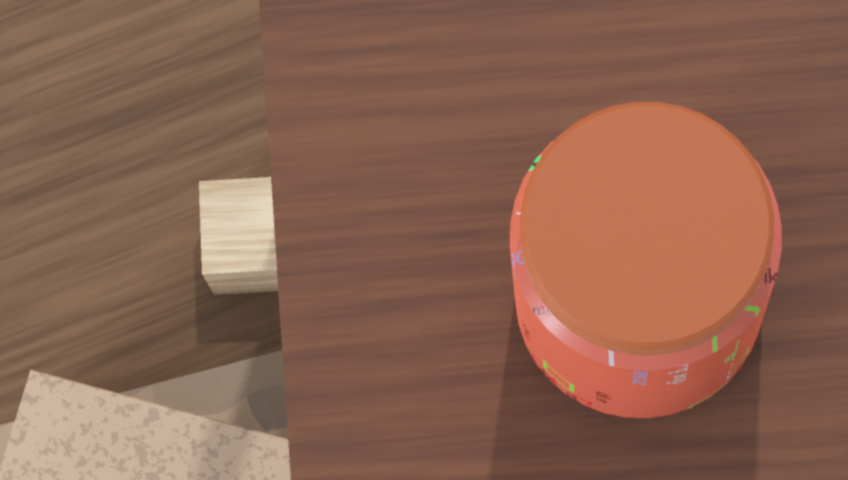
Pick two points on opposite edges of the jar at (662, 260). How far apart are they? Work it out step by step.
Real size ~ 8.8 cm
Opposite edges: (511, 260), (779, 260)
Size in pixels = 779 - 511 = 268 px
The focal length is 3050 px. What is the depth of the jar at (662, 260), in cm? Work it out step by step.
Distance = focal length * real size / size in pixels = 3050 * 8.8 / 268 = 100.1 cm
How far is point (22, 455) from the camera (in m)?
1.471
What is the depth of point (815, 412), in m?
1.092
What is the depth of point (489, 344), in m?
1.103
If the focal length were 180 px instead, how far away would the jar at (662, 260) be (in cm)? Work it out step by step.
Distance = focal length * real size / size in pixels = 180 * 8.8 / 268 = 5.9 cm
